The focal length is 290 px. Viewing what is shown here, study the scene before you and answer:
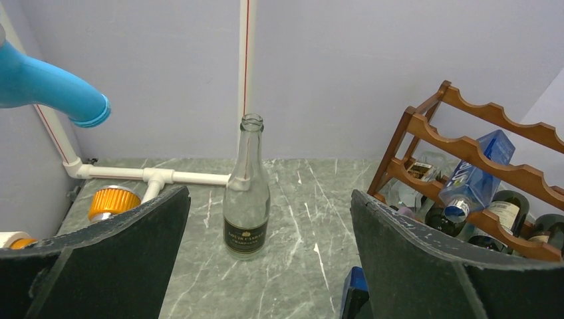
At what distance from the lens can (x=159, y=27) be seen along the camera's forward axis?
1.821ft

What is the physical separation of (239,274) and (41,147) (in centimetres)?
45.7

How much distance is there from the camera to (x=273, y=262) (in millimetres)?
561

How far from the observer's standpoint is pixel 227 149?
2.508ft

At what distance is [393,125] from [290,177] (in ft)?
1.039

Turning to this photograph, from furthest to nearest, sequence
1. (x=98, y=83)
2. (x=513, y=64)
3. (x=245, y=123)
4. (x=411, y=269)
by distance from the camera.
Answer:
(x=513, y=64) → (x=98, y=83) → (x=245, y=123) → (x=411, y=269)

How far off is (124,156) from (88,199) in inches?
6.06

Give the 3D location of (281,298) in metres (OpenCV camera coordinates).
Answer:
(0.001, 0.244, 0.509)

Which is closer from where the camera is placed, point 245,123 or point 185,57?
point 245,123

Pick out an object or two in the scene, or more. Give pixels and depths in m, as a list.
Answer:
- wine rack [493,114]: 0.617 m

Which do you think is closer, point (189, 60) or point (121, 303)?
point (121, 303)

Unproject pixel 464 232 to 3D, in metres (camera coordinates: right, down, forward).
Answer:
(0.398, 0.154, 0.618)

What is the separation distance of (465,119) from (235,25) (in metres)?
0.667

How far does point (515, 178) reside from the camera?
46.3 centimetres

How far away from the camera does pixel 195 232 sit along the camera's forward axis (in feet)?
1.934

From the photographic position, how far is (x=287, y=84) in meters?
0.665

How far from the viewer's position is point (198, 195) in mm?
663

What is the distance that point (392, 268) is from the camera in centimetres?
9.5
